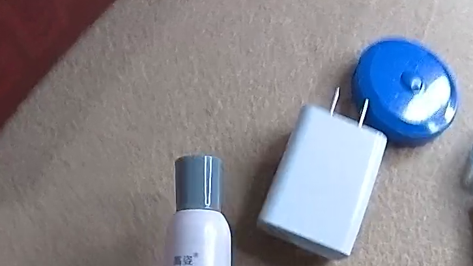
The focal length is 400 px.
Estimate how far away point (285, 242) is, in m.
0.152
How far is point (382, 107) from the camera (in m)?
0.151
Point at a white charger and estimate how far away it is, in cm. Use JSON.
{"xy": [318, 195], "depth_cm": 13.3}
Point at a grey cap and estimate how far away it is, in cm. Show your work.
Location: (199, 175)
Endpoints: (198, 154), (198, 208)
Apparent size = 208 - 154 = 54 px
Actual size ≈ 1.6 cm
Depth = focal length · actual size / apparent size = 400 · 1.6 / 54 = 11.9 cm
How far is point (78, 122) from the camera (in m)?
0.176
